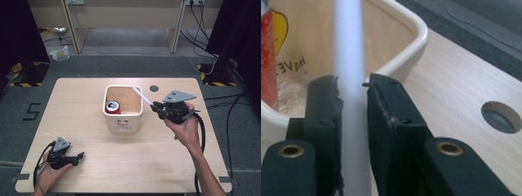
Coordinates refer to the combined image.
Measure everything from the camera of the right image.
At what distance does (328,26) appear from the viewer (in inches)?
12.83

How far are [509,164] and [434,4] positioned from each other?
1.543 meters

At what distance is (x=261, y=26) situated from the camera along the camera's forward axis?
0.211 metres

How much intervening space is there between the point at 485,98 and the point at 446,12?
1.435 meters

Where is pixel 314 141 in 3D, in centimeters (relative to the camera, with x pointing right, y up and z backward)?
(-1.9, -1.1, -7.6)

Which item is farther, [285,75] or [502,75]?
[502,75]

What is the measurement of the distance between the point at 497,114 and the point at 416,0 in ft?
4.800

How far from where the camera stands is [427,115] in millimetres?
394

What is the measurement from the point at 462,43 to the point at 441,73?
123.4 centimetres

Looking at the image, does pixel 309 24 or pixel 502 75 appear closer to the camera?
pixel 309 24

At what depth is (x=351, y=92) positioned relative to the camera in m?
0.102

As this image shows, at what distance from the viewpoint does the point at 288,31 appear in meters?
0.329

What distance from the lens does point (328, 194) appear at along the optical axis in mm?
80

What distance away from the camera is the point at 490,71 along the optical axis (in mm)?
478

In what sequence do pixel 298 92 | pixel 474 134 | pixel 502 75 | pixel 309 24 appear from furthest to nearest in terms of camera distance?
1. pixel 502 75
2. pixel 474 134
3. pixel 298 92
4. pixel 309 24

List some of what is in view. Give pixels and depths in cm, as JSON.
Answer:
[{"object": "white straw", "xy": [348, 43], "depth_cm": 11.3}]

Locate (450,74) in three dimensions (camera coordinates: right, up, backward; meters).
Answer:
(0.078, 0.033, -0.454)

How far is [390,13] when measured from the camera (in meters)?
0.268
